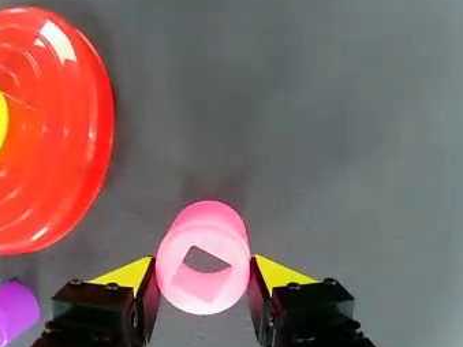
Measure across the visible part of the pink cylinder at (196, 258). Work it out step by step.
Real size ≈ 3.6 cm
Endpoints: (156, 258), (249, 258)
Apparent size = 249 - 156 = 93 px
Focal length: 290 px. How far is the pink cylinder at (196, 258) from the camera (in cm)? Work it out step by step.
Depth = focal length * real size / apparent size = 290 * 3.6 / 93 = 11.2 cm
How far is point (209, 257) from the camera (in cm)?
16.7
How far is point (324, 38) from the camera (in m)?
0.180
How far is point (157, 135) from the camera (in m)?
0.171
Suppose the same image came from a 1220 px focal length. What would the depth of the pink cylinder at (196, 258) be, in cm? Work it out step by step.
Depth = focal length * real size / apparent size = 1220 * 3.6 / 93 = 47.2 cm
